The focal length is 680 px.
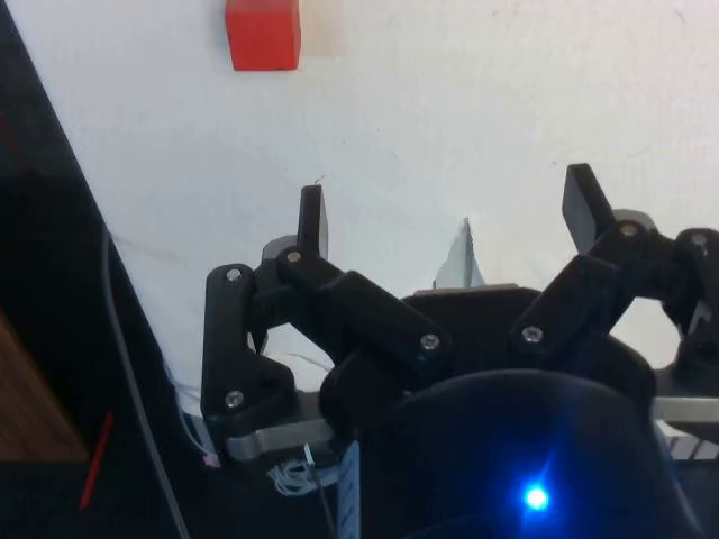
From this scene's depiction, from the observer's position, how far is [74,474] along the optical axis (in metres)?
1.170

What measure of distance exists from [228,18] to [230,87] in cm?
10.4

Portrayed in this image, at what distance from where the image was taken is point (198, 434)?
103.4 centimetres

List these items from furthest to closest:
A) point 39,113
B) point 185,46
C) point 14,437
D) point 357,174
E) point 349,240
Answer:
1. point 39,113
2. point 14,437
3. point 349,240
4. point 357,174
5. point 185,46

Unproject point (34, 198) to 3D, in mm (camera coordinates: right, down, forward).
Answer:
(-698, -178, 1469)

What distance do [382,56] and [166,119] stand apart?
0.204m

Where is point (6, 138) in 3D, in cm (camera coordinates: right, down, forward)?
(-74.0, -29.8, 143.5)

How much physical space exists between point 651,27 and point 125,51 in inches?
16.84

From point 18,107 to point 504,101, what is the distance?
3.748ft

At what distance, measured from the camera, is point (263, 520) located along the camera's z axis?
1.111 metres

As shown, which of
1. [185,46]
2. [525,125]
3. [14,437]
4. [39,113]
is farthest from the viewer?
[39,113]

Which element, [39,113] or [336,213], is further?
[39,113]

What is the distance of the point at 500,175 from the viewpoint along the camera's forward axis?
65.8cm

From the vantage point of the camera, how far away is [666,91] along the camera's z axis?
0.589 m

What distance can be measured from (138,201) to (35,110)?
2.796 feet

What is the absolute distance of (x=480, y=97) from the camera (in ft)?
1.954

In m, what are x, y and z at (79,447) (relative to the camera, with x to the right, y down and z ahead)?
(-0.494, 0.290, 1.205)

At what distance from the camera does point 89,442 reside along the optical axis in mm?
1201

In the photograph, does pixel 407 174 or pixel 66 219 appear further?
pixel 66 219

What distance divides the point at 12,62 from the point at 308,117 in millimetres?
969

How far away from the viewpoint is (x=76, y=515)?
113.1 cm

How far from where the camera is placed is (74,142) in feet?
2.110

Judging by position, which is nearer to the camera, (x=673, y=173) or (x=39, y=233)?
(x=673, y=173)
